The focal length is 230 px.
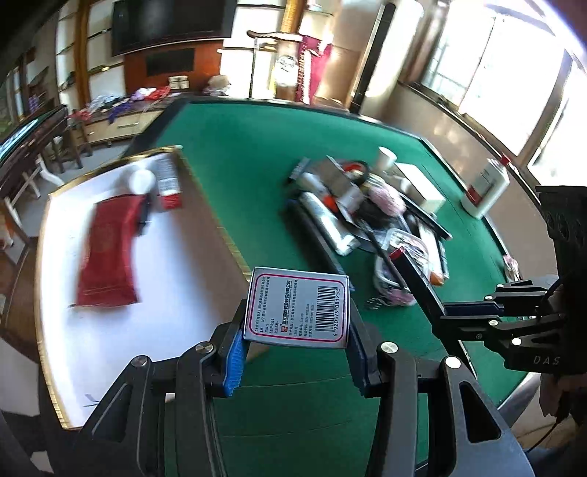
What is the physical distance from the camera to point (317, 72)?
0.909 metres

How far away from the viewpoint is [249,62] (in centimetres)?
146.7

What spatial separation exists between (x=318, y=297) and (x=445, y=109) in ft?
6.018

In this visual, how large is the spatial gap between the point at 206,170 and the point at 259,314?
29.0cm

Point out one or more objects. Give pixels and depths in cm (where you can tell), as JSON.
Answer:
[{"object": "small white box", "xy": [298, 306], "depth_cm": 9.6}, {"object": "red cap", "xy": [504, 160]}, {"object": "tube", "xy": [167, 178], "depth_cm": 24.2}, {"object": "gold-rimmed tray", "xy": [235, 246], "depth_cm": 23.9}, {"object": "white bottle", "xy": [141, 180], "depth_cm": 23.2}, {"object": "red packet", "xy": [108, 251], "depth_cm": 17.2}]

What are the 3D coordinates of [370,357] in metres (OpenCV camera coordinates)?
(0.028, 0.040, 0.072)

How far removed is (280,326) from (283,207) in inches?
8.67

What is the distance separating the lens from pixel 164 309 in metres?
0.182

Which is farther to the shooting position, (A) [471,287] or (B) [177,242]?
(A) [471,287]

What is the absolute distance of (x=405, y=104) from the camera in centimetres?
145.5

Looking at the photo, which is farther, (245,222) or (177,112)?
(177,112)

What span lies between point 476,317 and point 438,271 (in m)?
0.147

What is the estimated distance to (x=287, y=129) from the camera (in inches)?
17.27

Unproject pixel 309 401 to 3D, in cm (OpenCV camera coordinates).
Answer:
(1.3, 13.4, 16.5)

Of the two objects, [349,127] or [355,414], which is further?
[349,127]

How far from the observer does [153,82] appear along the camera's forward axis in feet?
4.548

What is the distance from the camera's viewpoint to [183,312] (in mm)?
186

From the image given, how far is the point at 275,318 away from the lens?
94 millimetres
